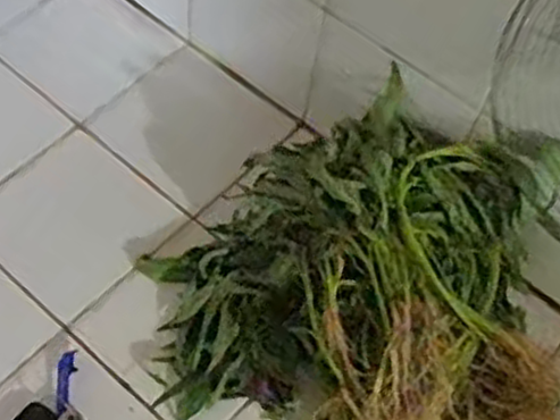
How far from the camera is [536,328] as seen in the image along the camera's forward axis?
0.726 meters

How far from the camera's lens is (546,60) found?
22.59 inches

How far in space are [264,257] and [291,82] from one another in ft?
0.673

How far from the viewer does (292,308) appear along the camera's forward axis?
68.2 centimetres

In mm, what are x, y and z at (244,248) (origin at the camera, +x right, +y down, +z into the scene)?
(-30, 32, 714)

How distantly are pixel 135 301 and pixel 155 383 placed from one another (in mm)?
80

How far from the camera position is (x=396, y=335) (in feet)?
2.037

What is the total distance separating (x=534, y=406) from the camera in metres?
0.611

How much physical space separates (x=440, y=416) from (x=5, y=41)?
1.965ft

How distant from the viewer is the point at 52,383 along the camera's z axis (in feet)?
2.161

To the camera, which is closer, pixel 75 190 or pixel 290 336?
pixel 290 336

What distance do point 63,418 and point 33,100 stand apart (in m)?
0.329

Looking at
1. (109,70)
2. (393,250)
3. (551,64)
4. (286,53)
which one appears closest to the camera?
(551,64)

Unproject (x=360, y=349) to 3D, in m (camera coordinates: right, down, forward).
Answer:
(0.061, 0.106, 0.649)

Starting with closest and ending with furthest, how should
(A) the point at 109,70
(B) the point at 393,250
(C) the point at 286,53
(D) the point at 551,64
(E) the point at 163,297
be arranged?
(D) the point at 551,64 → (B) the point at 393,250 → (E) the point at 163,297 → (C) the point at 286,53 → (A) the point at 109,70

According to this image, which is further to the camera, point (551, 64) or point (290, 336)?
point (290, 336)

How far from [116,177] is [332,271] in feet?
0.955

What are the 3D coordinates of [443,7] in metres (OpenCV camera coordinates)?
(0.127, -0.158, 0.697)

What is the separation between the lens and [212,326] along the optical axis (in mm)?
694

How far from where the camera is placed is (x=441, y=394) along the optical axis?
2.032ft

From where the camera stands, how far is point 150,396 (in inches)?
26.21

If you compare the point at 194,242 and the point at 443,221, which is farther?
the point at 194,242

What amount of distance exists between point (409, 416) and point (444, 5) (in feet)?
1.048
